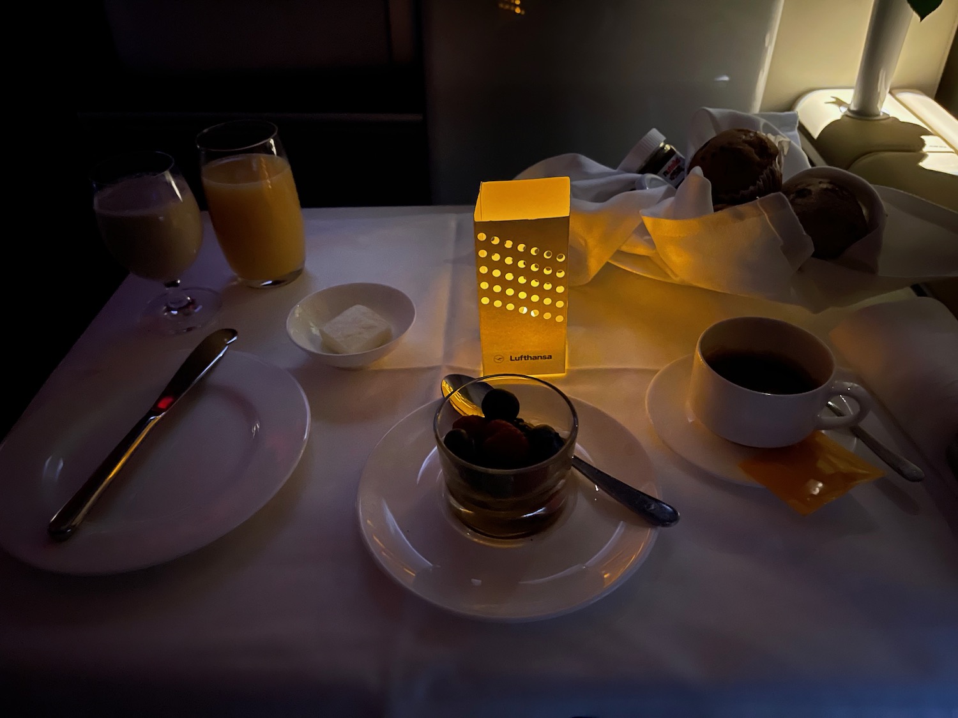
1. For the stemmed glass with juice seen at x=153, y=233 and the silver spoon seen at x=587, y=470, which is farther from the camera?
the stemmed glass with juice
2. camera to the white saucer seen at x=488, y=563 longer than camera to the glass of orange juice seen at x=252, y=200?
no
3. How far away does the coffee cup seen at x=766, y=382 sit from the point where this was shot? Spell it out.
forty-five centimetres
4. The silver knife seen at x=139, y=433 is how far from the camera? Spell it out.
forty-five centimetres
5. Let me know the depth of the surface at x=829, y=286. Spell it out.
fifty-three centimetres
